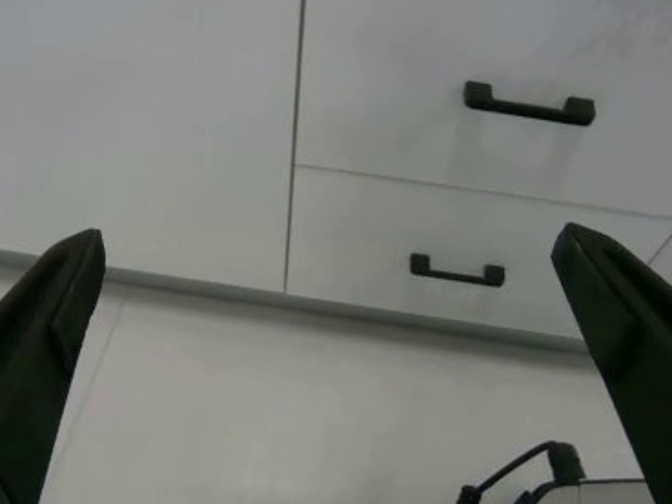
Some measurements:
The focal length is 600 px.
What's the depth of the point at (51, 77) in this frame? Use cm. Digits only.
51.1
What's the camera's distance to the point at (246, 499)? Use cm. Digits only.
62.6
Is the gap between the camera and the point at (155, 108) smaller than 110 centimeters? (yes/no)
yes
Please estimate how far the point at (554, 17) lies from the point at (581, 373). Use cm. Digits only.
49.7
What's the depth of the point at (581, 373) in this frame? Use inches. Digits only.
30.6
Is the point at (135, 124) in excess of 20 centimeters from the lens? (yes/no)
yes
